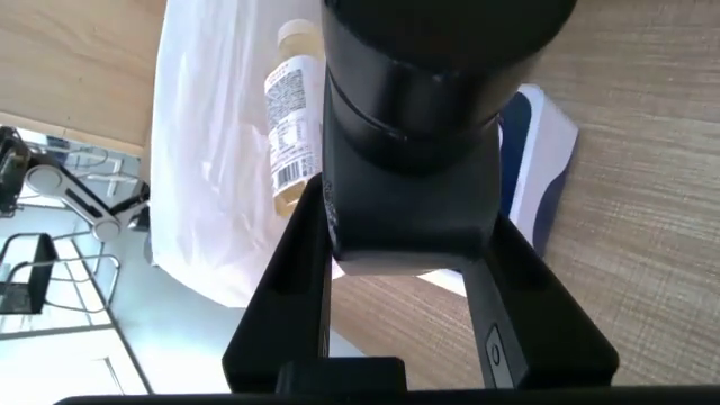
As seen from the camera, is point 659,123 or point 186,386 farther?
point 186,386

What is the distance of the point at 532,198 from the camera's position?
159 mm

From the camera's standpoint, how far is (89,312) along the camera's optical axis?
2.663m

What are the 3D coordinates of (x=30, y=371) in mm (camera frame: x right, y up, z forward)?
(-1932, -1006, 2157)

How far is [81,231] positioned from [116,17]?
128.69 inches

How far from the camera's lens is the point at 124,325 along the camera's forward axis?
248.4 centimetres

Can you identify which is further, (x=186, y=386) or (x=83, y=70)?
(x=186, y=386)

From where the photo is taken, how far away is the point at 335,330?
0.979 feet

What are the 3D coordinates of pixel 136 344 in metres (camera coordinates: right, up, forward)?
(-1.401, -0.905, 2.304)

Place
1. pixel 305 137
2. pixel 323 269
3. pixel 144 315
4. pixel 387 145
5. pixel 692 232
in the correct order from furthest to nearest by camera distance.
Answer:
pixel 144 315, pixel 305 137, pixel 692 232, pixel 323 269, pixel 387 145

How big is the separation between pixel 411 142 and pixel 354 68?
0.70 inches

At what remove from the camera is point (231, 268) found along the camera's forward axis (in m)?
0.281

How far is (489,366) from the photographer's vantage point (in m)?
0.086

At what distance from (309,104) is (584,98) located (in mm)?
181

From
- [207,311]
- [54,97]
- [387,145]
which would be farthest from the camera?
[207,311]

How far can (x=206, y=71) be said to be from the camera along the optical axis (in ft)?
1.031

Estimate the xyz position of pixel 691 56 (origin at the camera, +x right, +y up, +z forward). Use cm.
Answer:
(16.3, 7.1, 18.0)

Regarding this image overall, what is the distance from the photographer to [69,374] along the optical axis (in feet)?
7.329

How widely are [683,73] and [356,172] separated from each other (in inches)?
7.77

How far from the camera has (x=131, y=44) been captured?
23.92 inches

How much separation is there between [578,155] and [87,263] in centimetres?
369.7

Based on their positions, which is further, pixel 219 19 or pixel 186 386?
pixel 186 386

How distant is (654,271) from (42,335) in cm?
317.9
